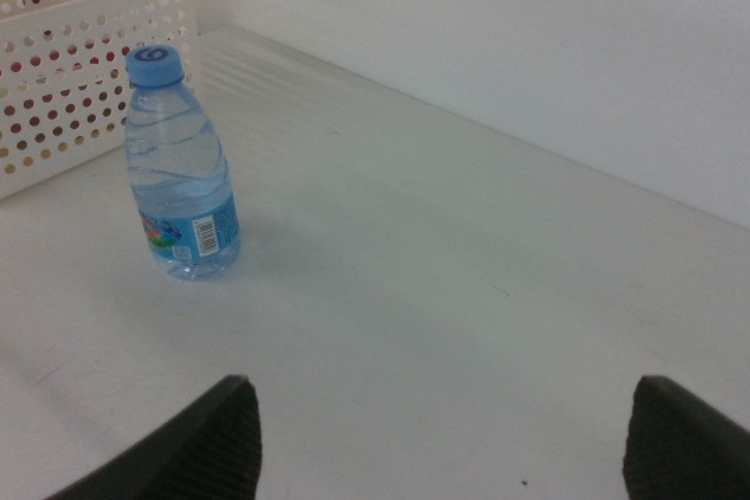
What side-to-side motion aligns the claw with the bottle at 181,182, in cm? 16.0 left
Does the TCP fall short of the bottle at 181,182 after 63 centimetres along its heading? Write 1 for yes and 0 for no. 0
